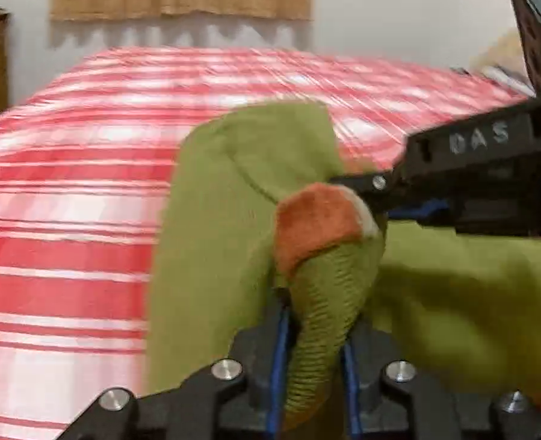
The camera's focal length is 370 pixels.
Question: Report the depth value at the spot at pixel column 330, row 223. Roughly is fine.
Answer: About 10 cm.

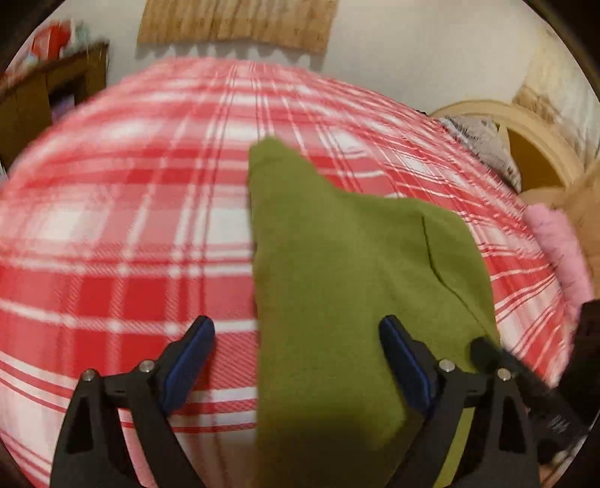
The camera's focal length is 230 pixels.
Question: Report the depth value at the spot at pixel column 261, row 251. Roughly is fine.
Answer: About 13 cm.

